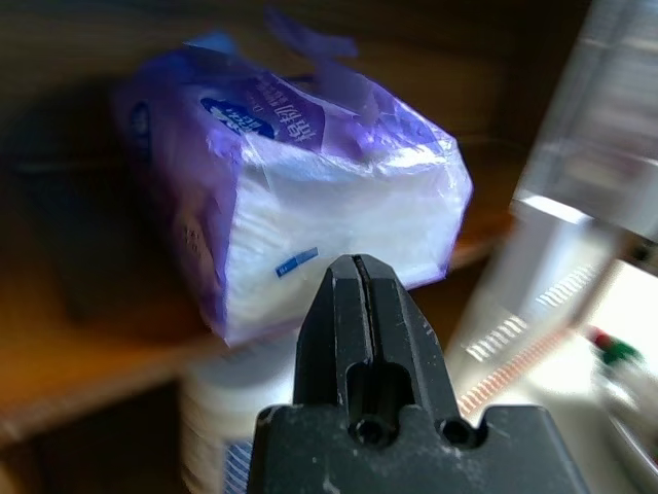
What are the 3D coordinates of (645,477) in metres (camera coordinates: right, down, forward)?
(0.217, 0.156, 0.273)

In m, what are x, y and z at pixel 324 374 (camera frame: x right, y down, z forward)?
(-0.001, 0.021, 0.069)

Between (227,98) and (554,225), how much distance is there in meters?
0.17

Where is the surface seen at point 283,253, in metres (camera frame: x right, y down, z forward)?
(-0.013, 0.001, 0.113)

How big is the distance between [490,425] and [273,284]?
0.229 feet

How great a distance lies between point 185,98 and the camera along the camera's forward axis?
130 millimetres

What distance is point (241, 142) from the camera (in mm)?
99

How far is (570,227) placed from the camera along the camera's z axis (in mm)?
201

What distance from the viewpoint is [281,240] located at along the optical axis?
11.1 centimetres

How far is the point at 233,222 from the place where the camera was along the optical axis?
0.10 m

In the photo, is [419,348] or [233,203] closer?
[419,348]

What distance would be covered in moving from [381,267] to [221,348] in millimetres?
57

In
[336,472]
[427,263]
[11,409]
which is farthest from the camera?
[427,263]

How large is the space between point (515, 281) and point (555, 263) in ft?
0.07

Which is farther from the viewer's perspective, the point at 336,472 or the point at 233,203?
the point at 233,203

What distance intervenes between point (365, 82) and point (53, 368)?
0.427 feet

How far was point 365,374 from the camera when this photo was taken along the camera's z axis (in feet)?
0.23

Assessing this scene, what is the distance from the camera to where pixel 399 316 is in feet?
0.26

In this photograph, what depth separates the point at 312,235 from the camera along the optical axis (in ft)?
0.38

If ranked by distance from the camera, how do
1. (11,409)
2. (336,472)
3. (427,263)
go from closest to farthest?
(336,472) → (11,409) → (427,263)

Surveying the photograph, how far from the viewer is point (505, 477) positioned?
0.174ft

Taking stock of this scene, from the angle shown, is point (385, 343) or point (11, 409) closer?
point (385, 343)
